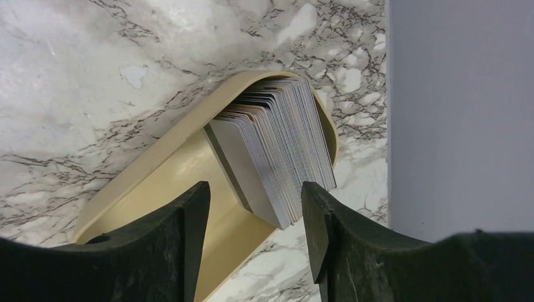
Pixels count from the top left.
> lateral offset of the tan dish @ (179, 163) from the gripper fingers? Measure in m.
left: 0.058 m
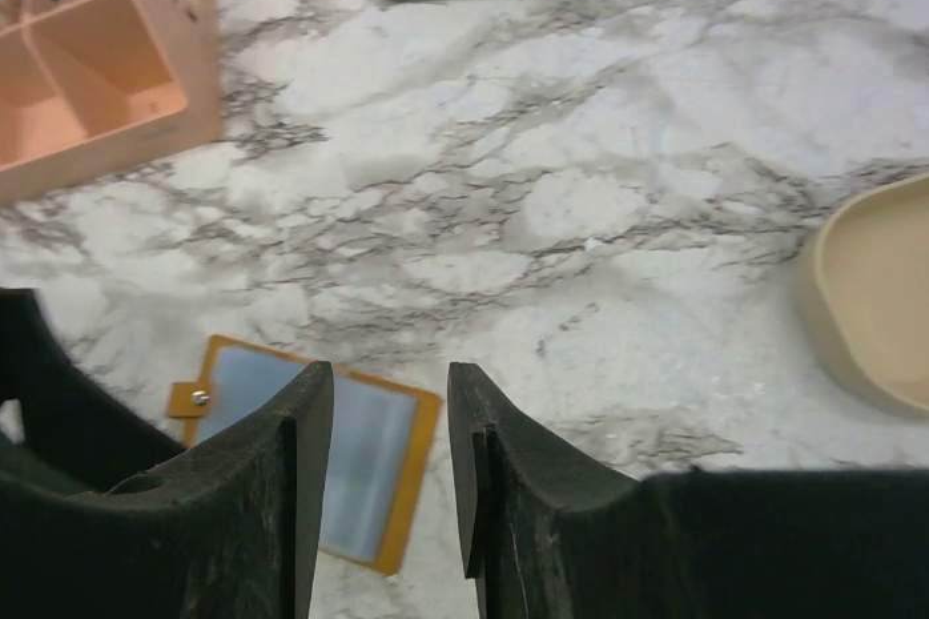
> lateral offset of the tan dish @ (885, 282) from the gripper fingers? Measure in m.
right: 0.237 m
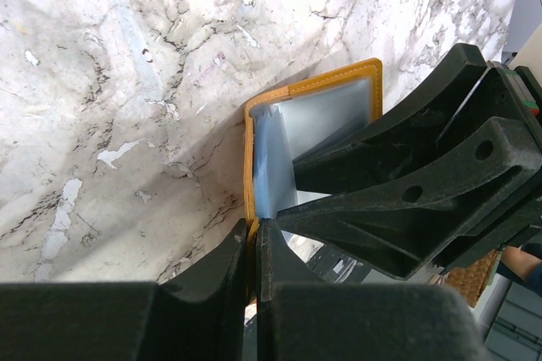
> lateral offset of the wallet from the gripper fingers? Measure in m.
right: 0.040 m
